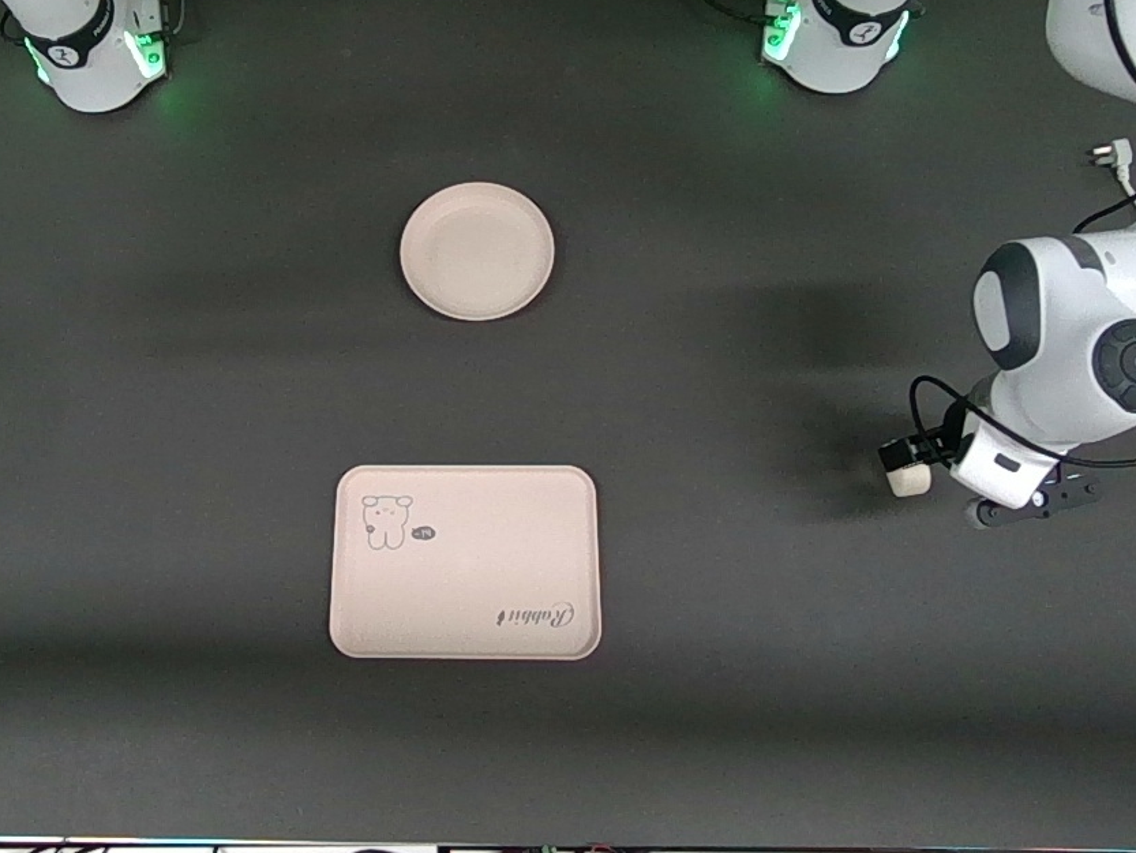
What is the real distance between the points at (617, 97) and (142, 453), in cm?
79.1
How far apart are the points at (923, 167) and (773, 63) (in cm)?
24.4
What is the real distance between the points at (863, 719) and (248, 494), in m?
0.727
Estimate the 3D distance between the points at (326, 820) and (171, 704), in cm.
21.2
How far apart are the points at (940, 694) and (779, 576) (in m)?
0.198
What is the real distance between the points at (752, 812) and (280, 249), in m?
0.858
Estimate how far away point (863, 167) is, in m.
1.184
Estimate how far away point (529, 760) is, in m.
0.954
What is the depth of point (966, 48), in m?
1.241
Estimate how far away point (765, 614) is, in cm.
99.0
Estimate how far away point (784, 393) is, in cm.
107.8
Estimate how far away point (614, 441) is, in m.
1.069
